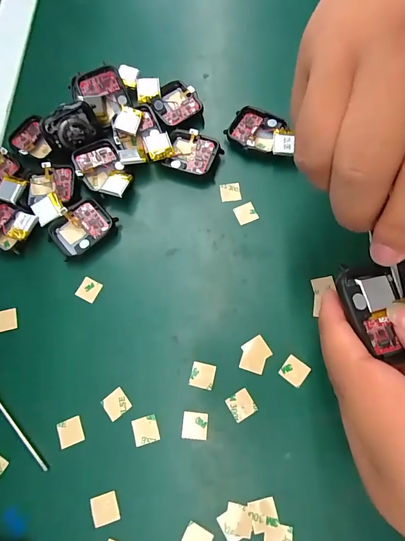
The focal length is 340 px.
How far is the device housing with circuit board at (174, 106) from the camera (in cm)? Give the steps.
Endpoints: (155, 114), (196, 91)
True size: about 3.9 cm
Size in the image = sqrt((196 - 155)^2 + (114 - 91)^2) = 47 px
Distance from the camera = focal length * true size / size in the image = 340 * 3.9 / 47 = 28.2 cm
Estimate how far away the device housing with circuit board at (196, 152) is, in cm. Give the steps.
Endpoints: (170, 137), (224, 154)
True size: about 4.5 cm
Size in the image = sqrt((224 - 170)^2 + (154 - 137)^2) = 57 px
Distance from the camera = focal length * true size / size in the image = 340 * 4.5 / 57 = 26.8 cm
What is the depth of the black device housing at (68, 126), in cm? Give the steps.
Endpoints: (47, 138), (95, 115)
True size: about 4.2 cm
Size in the image = sqrt((95 - 47)^2 + (138 - 115)^2) = 53 px
Distance from the camera = focal length * true size / size in the image = 340 * 4.2 / 53 = 26.9 cm
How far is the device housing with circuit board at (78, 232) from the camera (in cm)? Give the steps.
Endpoints: (57, 247), (104, 208)
True size: about 4.6 cm
Size in the image = sqrt((104 - 57)^2 + (247 - 208)^2) = 61 px
Distance from the camera = focal length * true size / size in the image = 340 * 4.6 / 61 = 25.6 cm
